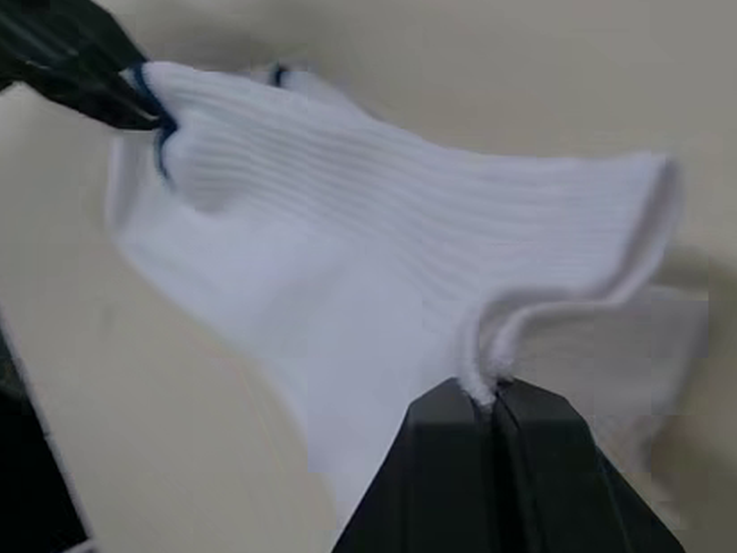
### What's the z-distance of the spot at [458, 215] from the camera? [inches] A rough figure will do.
Roughly 6in

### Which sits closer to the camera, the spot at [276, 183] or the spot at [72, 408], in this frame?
The spot at [276, 183]

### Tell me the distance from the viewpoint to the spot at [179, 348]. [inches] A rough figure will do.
Roughly 10in

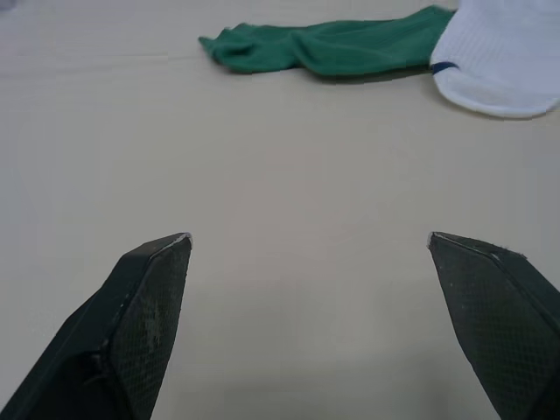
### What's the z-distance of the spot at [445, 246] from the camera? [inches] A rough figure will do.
Roughly 4in

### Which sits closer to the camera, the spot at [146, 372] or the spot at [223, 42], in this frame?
The spot at [146, 372]

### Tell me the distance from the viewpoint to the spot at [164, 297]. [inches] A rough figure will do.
Roughly 3in

